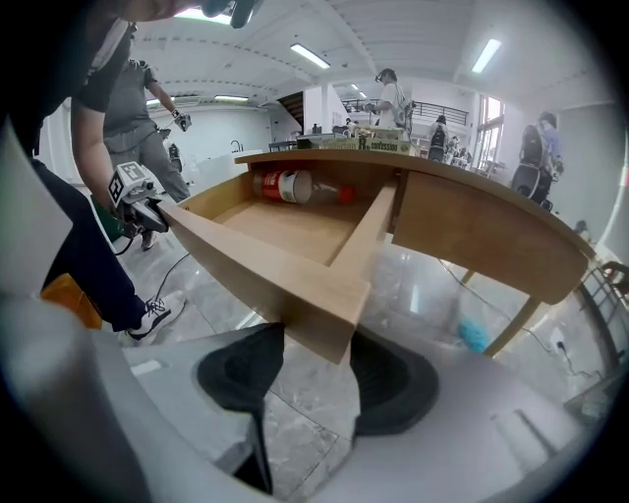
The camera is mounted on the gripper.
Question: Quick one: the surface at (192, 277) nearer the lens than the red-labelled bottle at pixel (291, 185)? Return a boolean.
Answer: false

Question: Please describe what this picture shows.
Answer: A fisheye view shows an open wooden desk drawer with a plastic bottle inside, in a bright room where several people are standing or working.

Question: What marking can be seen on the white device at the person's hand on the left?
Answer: It bears a black-and-white square pattern resembling a printed marker.

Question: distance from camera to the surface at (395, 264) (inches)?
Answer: 25.9 inches

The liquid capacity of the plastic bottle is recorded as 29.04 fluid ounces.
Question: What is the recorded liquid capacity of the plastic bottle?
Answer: 29.04 fluid ounces

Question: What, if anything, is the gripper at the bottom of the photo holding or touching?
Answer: Apparently the front of the wooden drawer

